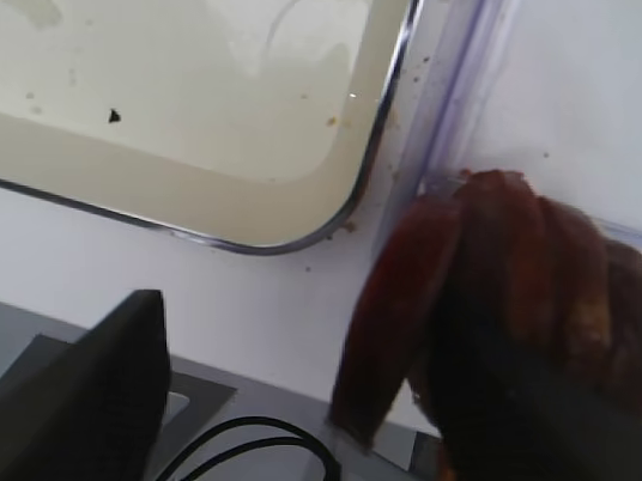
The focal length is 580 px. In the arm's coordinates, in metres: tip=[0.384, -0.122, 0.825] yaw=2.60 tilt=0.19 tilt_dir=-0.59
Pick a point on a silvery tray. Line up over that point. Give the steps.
Silvery tray: at (155, 194)
Going straight down, the gripper lands at: (324, 253)
Offset right in the picture ≈ -0.049 m
Offset up in the picture ≈ 0.010 m
Picture right, in the arm's axes = (cos(yaw), sin(yaw)) = (cos(2.60), sin(2.60)) = (-0.857, 0.516)
Picture up, in the arm's axes = (-sin(yaw), cos(yaw)) = (-0.516, -0.857)
Move = offset right × picture right + offset up × picture up = -0.049 × (-0.857, 0.516) + 0.010 × (-0.516, -0.857) = (0.037, -0.034) m
Target = tip + move = (0.384, -0.122) + (0.037, -0.034) = (0.421, -0.156) m
Distance to move = √(0.037² + (-0.034)²) = 0.050 m
Already lined up (within 0.02 m)? 0.050 ≥ 0.02, so no
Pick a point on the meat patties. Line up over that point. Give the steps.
Meat patties: at (513, 290)
Going straight down, the gripper lands at: (324, 253)
Offset right in the picture ≈ 0.039 m
Offset up in the picture ≈ 0.019 m, after correcting for the viewing angle (in raw pixels, the point is below the landing spot)
Picture right, in the arm's axes = (cos(yaw), sin(yaw)) = (cos(2.60), sin(2.60)) = (-0.857, 0.516)
Picture up, in the arm's axes = (-sin(yaw), cos(yaw)) = (-0.516, -0.857)
Move = offset right × picture right + offset up × picture up = 0.039 × (-0.857, 0.516) + 0.019 × (-0.516, -0.857) = (-0.043, 0.004) m
Target = tip + move = (0.384, -0.122) + (-0.043, 0.004) = (0.341, -0.118) m
Distance to move = √((-0.043)² + 0.004²) = 0.043 m
Already lined up (within 0.02 m)? 0.043 ≥ 0.02, so no
